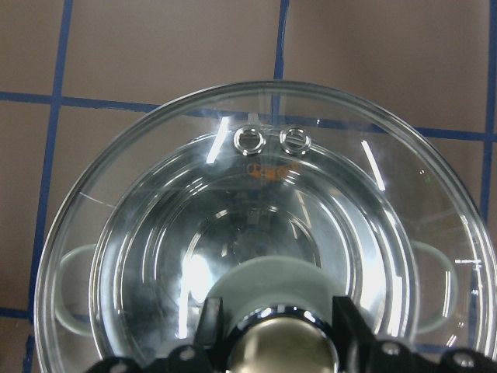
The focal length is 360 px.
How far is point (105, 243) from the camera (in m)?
0.202
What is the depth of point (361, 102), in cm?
20.3
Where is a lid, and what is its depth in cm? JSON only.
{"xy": [299, 175], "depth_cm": 22.1}
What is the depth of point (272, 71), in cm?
39.6
